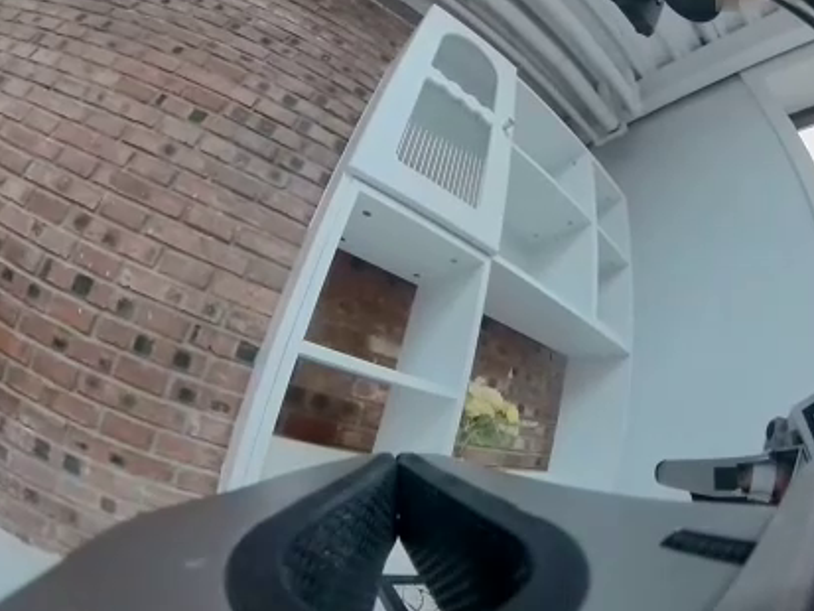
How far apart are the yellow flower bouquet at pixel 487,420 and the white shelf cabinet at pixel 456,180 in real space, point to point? roughly 496 mm
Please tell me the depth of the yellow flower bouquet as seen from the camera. roughly 605 mm
